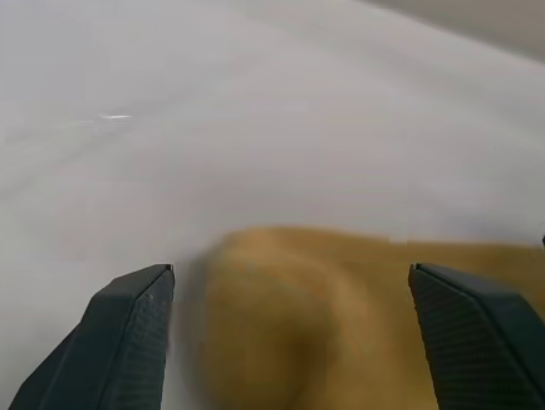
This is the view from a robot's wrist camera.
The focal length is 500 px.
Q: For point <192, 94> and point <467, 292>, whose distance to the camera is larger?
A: Point <192, 94>
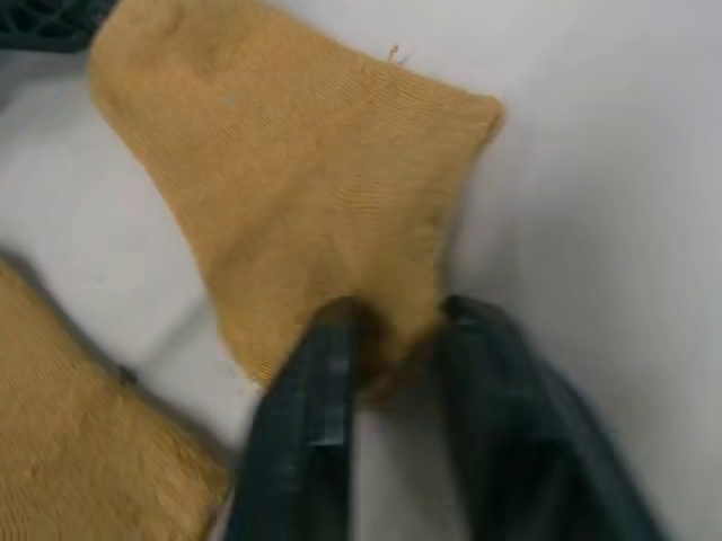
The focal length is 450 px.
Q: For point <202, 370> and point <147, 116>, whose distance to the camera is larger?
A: Point <147, 116>
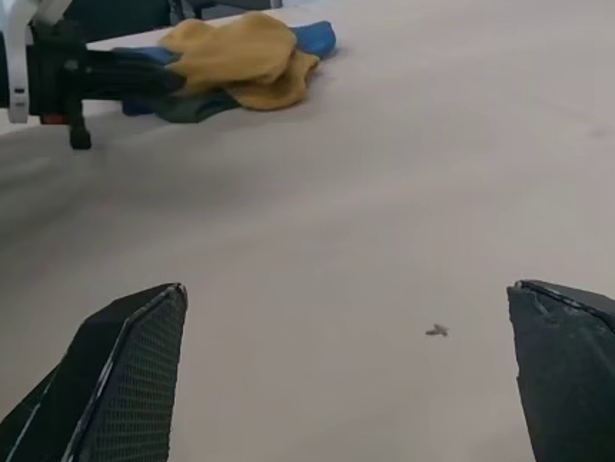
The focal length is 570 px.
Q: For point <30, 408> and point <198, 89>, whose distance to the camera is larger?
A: Point <198, 89>
